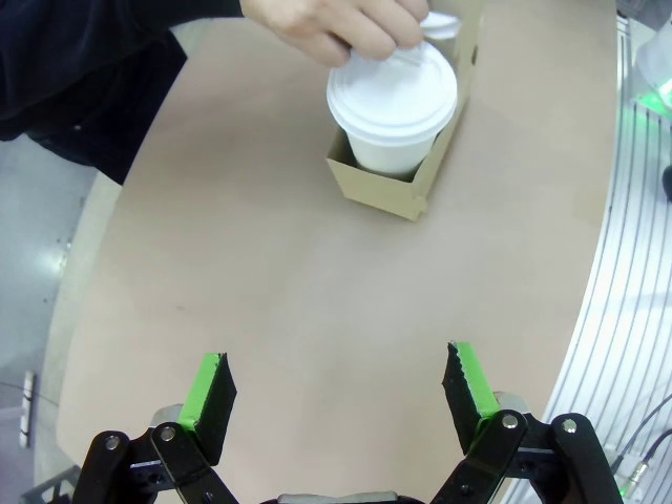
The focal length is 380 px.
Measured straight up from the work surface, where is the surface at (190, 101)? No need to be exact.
0 inches
